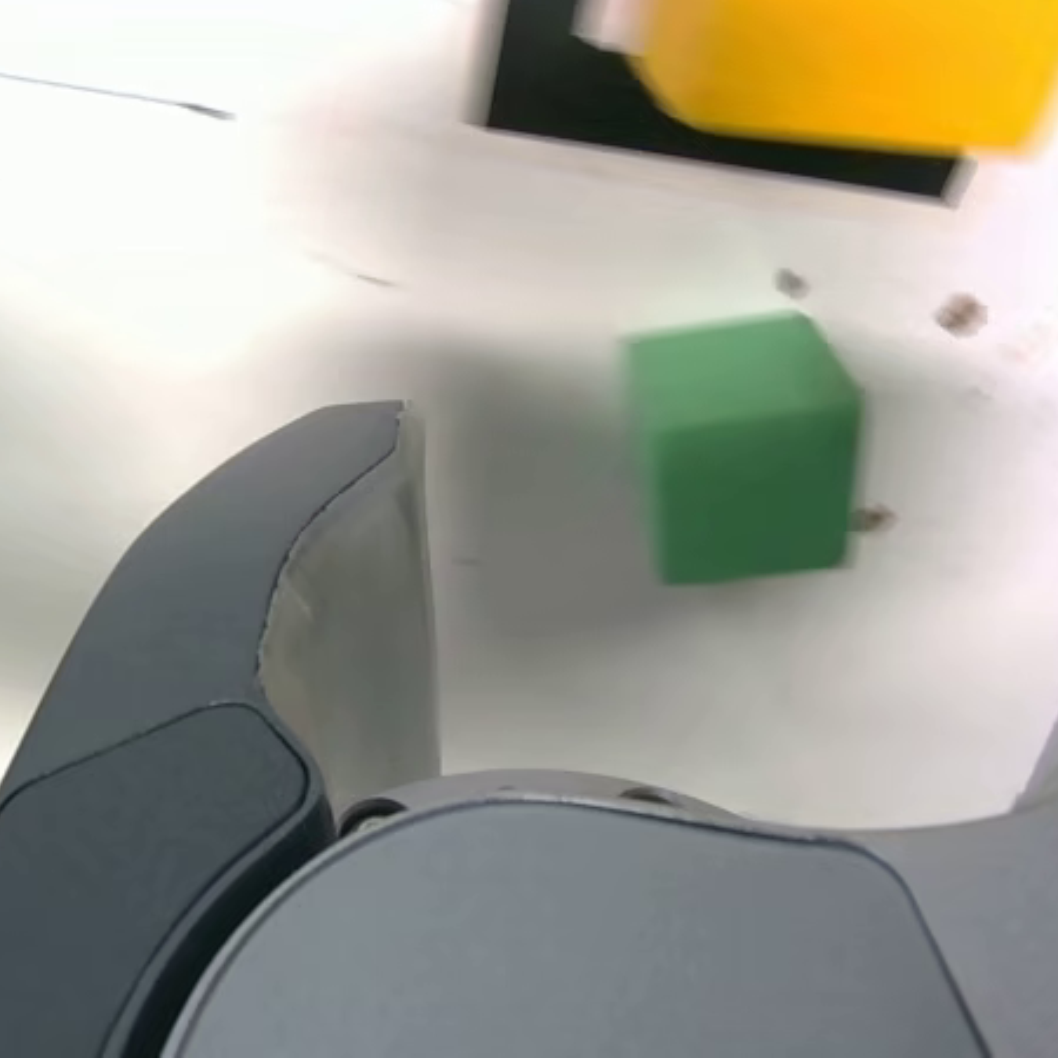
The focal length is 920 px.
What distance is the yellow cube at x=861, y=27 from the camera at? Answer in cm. 9.3
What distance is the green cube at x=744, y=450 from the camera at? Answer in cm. 17.7
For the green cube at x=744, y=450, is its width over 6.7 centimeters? no
